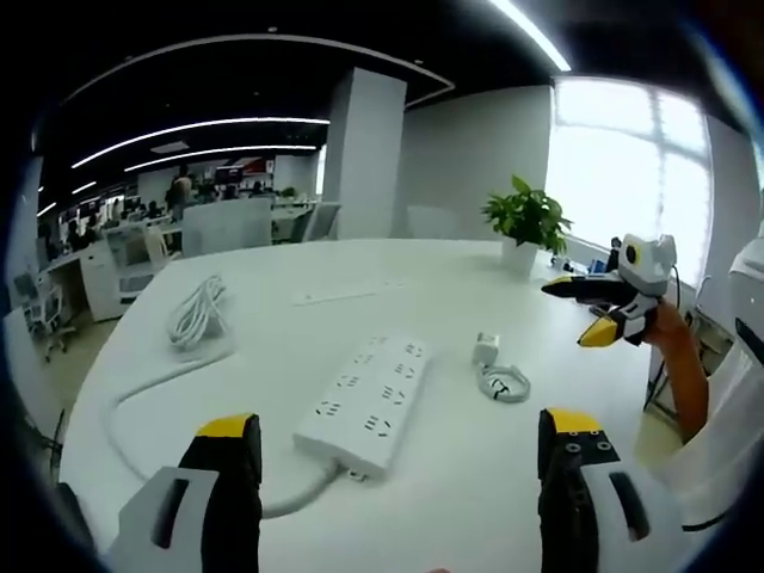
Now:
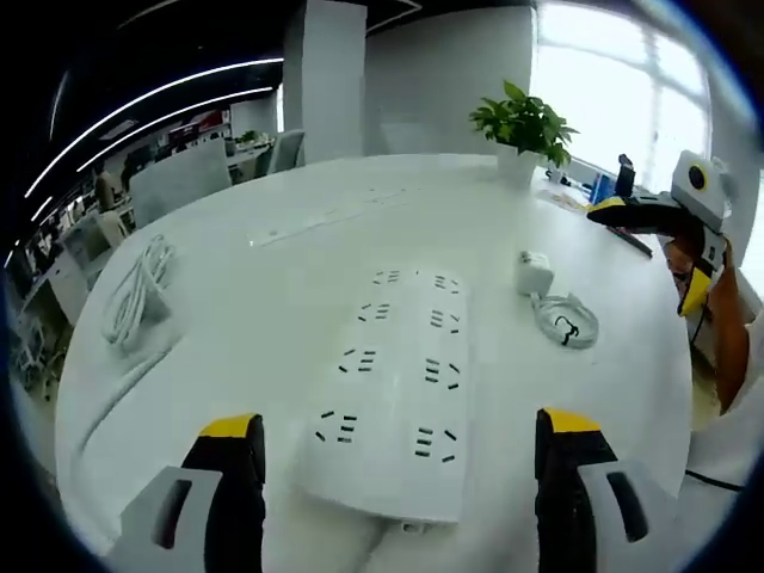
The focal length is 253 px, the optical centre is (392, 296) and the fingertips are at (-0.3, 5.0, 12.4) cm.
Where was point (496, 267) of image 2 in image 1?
[461, 345]
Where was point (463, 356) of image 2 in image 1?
[410, 390]
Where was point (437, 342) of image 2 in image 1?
[395, 379]
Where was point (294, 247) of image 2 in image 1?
[322, 311]
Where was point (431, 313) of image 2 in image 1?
[397, 364]
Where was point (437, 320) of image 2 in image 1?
[399, 369]
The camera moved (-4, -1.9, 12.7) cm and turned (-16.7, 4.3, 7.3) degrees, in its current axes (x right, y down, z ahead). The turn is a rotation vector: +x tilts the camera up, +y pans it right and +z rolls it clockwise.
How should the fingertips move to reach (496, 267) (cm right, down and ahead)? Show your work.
In image 1: (461, 345)
Lens distortion: small
Without the rotation = (461, 345) rotated by (16.7, -4.3, -7.3) degrees = (441, 263)
Disparity in x = 441 - 496 = -55 px
Pixels from centre = 441 - 392 = 49 px
Depth = (focal length * move right - pixels from centre * move ahead) / disparity = (253 * (-4) - 49 * 12.7) / (-55) = (-1012 - 622.3) / (-55) = -1634.3 / (-55) = 29.7 cm
Right of the camera: about 13.0 cm
Down from the camera: about -3.6 cm
Offset = (right, down, depth) - fingertips = (13.0, -3.6, 29.7) - (-0.3, 5.0, 12.4) = (13.3, -8.6, 17.3) cm
Between the fingers? no
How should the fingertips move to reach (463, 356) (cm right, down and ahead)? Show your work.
In image 1: (410, 390)
Lens distortion: small
Without the rotation = (410, 390) rotated by (16.7, -4.3, -7.3) degrees = (397, 311)
Disparity in x = 397 - 463 = -66 px
Pixels from centre = 397 - 392 = 5 px
Depth = (focal length * move right - pixels from centre * move ahead) / disparity = (253 * (-4) - 5 * 12.7) / (-66) = (-1012 - 63.5) / (-66) = -1075.5 / (-66) = 16.3 cm
Right of the camera: about 4.8 cm
Down from the camera: about 4.0 cm
Offset = (right, down, depth) - fingertips = (4.8, 4.0, 16.3) - (-0.3, 5.0, 12.4) = (5.1, -1.0, 3.9) cm
Between the fingers? no
